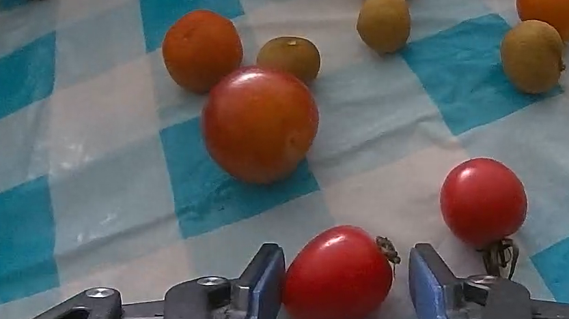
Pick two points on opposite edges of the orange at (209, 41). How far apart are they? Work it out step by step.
Physical span ~ 3.5 cm
Endpoints: (169, 74), (232, 24)
Span in the image = sqrt((232 - 169)**2 + (74 - 24)**2) = 80 px
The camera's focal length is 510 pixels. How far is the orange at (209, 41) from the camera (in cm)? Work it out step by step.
Depth = focal length * physical span / span in the image = 510 * 3.5 / 80 = 22.3 cm
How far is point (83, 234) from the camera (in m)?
0.180
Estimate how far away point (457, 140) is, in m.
0.191
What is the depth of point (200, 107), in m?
0.214
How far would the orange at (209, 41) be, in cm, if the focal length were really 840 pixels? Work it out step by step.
Depth = focal length * physical span / span in the image = 840 * 3.5 / 80 = 36.8 cm
